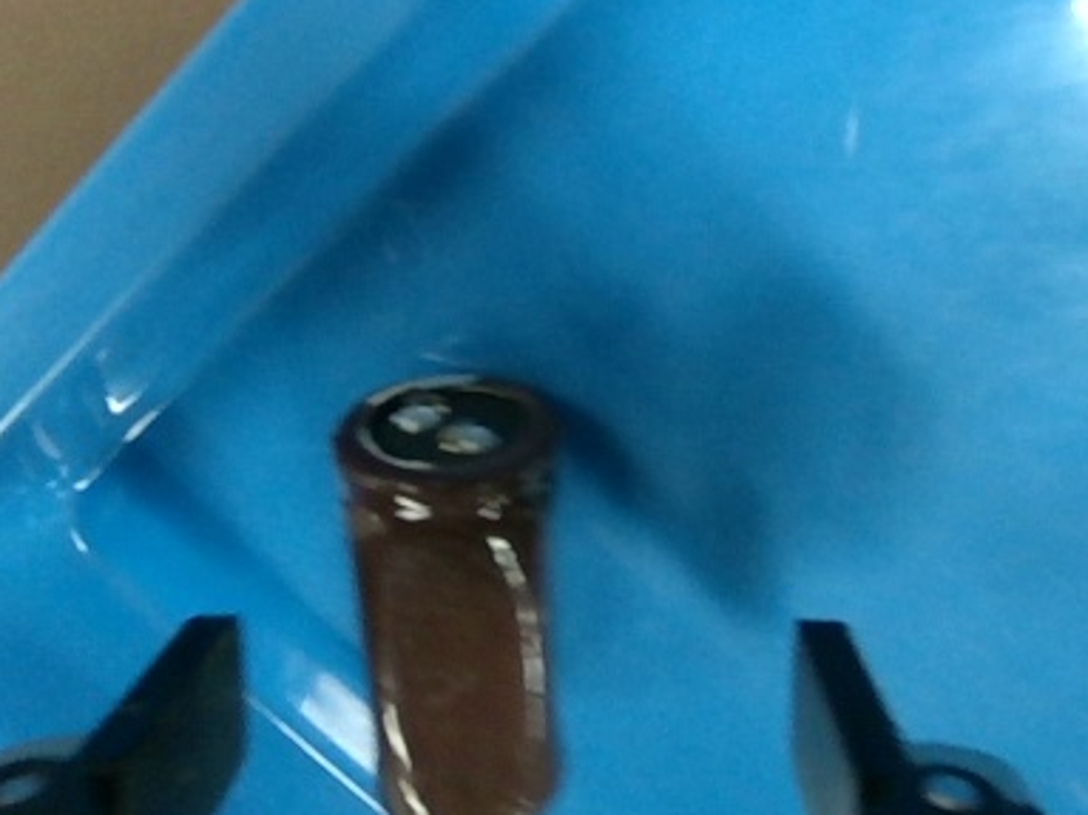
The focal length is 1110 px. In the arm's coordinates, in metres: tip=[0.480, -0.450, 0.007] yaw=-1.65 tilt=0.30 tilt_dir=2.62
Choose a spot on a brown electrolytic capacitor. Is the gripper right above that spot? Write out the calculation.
Brown electrolytic capacitor: at (453, 634)
Where the gripper would land: (516, 695)
Gap right in the image ≈ -0.005 m
Gap up in the image ≈ 0.022 m
Image right, in the arm's axes = (cos(yaw), sin(yaw)) = (cos(-1.65), sin(-1.65)) = (-0.079, -0.997)
Image up, in the arm's axes = (-sin(yaw), cos(yaw)) = (0.997, -0.079)
Move = gap right × image right + gap up × image up = -0.005 × (-0.079, -0.997) + 0.022 × (0.997, -0.079) = (0.022, 0.003) m
Goal = tip + move = (0.480, -0.450) + (0.022, 0.003) = (0.502, -0.447) m
Length of the move = √(0.022² + 0.003²) = 0.022 m
Lined up (within 0.02 m)? 0.022 ≥ 0.02, so no
